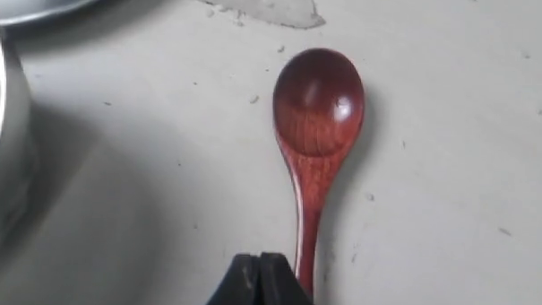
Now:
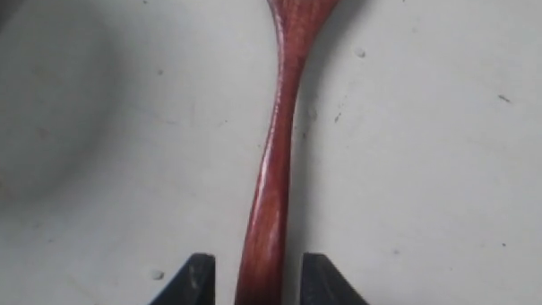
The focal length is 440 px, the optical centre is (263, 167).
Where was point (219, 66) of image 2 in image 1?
[246, 217]
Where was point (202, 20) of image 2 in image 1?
[230, 176]
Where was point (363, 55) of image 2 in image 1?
[372, 198]
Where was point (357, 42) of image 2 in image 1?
[366, 187]
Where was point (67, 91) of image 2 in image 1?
[117, 249]
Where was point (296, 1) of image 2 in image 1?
[309, 160]
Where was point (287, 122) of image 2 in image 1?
[308, 270]
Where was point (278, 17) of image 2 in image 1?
[295, 176]
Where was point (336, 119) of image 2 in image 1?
[352, 261]
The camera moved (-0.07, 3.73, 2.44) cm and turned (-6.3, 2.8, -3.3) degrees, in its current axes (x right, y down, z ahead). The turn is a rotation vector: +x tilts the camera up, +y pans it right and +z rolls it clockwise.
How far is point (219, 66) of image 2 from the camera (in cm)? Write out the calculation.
In image 1: (246, 217)
Lens distortion: small
Without the rotation = (246, 217) rotated by (6.3, -2.8, 3.3) degrees = (223, 167)
Shift in y = 167 - 66 = 101 px
Pixels from centre = 167 - 167 = 0 px
Depth = (focal length · move down - pixels from centre · move ahead) / shift = (440 · 3.73 - 0 · 2.44) / 101 = (1641.2 - 0) / 101 = 1641.2 / 101 = 16.2 cm
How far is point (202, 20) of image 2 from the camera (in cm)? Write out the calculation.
In image 1: (230, 176)
Lens distortion: small
Without the rotation = (230, 176) rotated by (6.3, -2.8, 3.3) degrees = (209, 125)
Shift in y = 125 - 20 = 105 px
Pixels from centre = 125 - 167 = -42 px
Depth = (focal length · move down - pixels from centre · move ahead) / shift = (440 · 3.73 - (-42) · 2.44) / 105 = (1641.2 - (-102.48)) / 105 = 1743.68 / 105 = 16.6 cm
